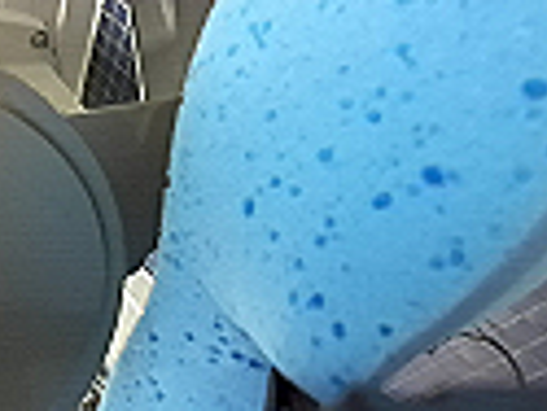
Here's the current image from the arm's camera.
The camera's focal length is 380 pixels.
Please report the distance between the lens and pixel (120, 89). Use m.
about 0.987 m
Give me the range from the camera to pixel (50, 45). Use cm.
about 91.1 cm
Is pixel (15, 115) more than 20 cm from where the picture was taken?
nope
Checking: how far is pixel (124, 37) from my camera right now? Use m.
about 0.916 m
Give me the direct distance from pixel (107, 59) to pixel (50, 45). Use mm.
about 137 mm
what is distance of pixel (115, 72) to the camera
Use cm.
about 97.6 cm
